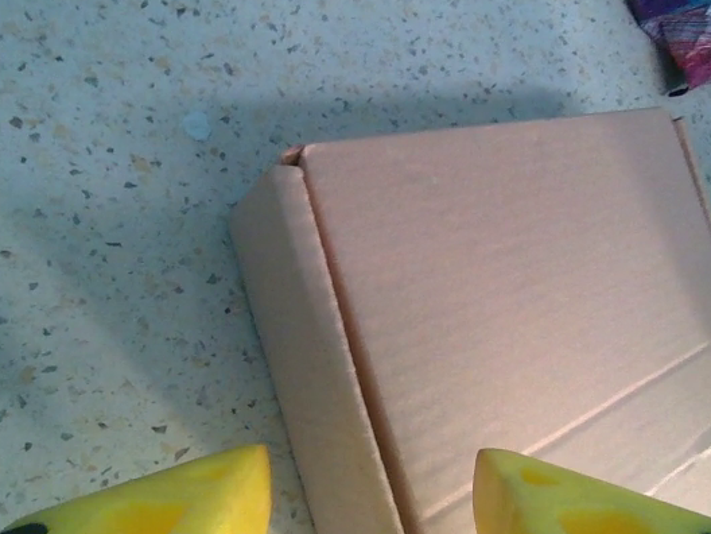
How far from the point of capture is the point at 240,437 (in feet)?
0.421

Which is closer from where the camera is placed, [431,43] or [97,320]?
[97,320]

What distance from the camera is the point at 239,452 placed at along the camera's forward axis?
85 mm

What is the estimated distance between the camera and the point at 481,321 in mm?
116

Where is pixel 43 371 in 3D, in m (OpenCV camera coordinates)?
(-0.066, 0.022, 0.111)

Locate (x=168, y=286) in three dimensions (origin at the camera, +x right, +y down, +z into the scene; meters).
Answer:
(-0.045, 0.005, 0.127)

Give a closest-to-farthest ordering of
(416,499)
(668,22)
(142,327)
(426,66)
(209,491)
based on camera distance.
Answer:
(209,491) → (416,499) → (142,327) → (426,66) → (668,22)

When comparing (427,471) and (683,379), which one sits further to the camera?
(683,379)

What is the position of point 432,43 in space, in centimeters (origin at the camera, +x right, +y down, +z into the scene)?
(2.7, -7.8, 18.6)

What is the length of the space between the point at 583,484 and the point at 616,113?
0.415 ft

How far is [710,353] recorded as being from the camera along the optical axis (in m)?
0.158

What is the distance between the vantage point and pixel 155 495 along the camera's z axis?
0.071 metres

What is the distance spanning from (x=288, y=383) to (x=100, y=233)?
5.6cm

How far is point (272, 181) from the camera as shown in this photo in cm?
10.5

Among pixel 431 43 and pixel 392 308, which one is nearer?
pixel 392 308

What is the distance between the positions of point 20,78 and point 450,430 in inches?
4.84

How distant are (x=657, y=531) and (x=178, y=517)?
0.200 ft

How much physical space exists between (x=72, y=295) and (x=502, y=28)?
180 mm

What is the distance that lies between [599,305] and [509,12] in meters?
0.134

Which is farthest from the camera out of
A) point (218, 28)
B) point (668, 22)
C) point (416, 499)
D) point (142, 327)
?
point (668, 22)

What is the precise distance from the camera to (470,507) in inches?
4.13

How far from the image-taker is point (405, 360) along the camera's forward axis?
4.10 inches

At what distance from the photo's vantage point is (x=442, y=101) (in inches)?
7.20
